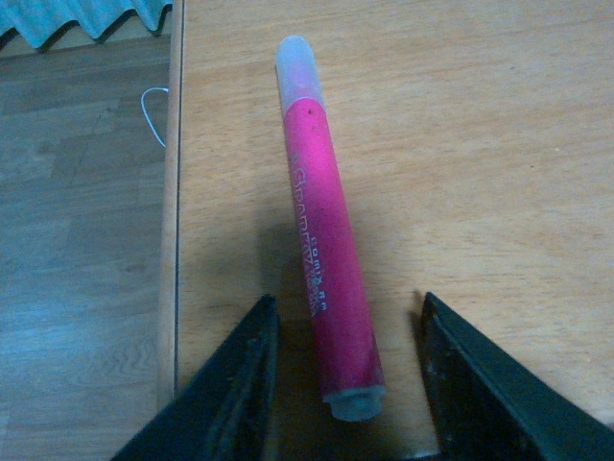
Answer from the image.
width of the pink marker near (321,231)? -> 15 mm
